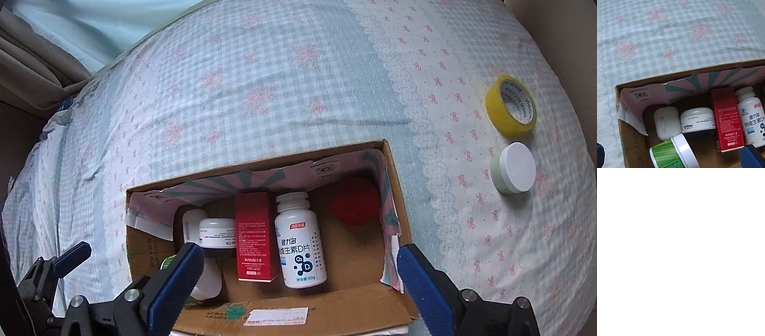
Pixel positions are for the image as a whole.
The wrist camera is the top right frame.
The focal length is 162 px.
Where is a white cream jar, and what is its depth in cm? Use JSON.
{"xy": [697, 119], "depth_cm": 23.5}
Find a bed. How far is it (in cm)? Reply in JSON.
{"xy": [646, 17], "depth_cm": 34.6}
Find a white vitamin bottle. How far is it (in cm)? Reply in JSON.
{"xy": [753, 117], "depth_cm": 24.3}
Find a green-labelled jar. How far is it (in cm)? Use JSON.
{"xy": [674, 163], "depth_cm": 20.2}
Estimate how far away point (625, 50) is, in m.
0.324
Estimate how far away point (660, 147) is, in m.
0.219
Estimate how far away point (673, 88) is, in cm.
23.3
